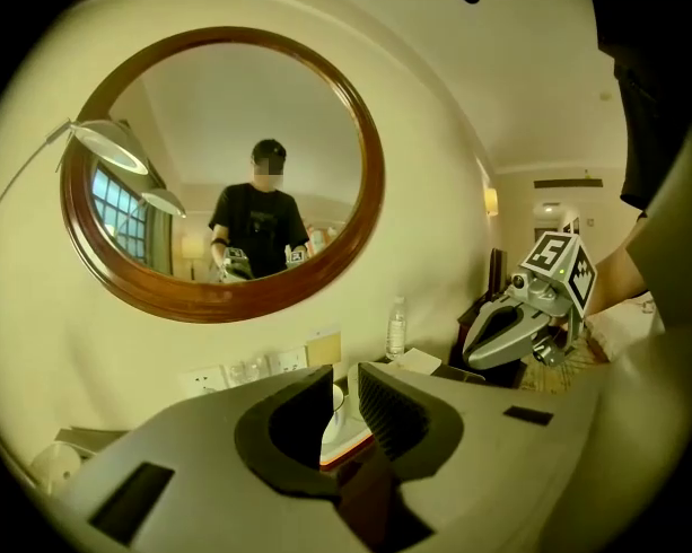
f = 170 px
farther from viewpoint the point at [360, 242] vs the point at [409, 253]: the point at [409, 253]
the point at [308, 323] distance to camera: 39.6 centimetres
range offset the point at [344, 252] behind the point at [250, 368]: 13.9 centimetres
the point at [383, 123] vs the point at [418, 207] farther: the point at [418, 207]
